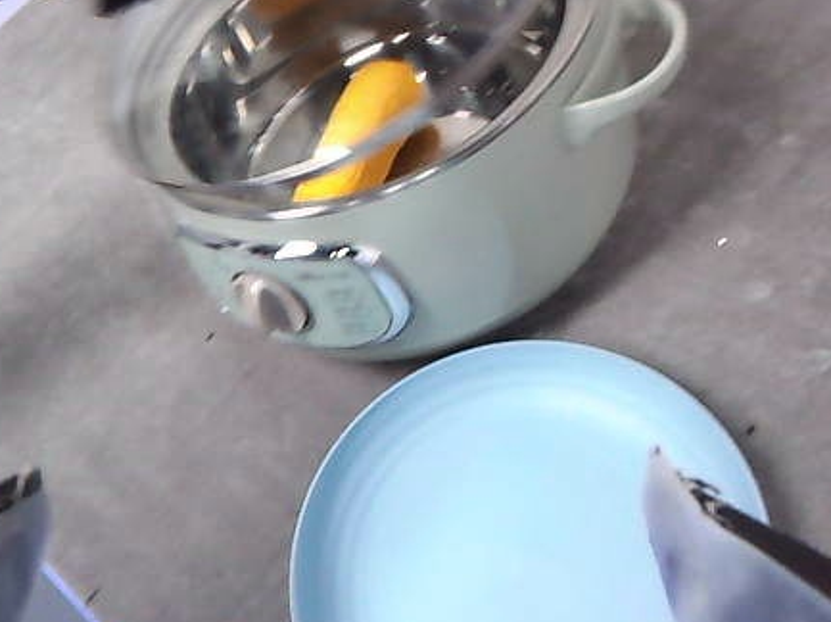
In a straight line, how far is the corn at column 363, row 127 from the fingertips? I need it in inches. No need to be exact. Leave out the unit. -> 14
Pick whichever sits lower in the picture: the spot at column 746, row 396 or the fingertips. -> the fingertips
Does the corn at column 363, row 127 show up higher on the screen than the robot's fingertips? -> yes
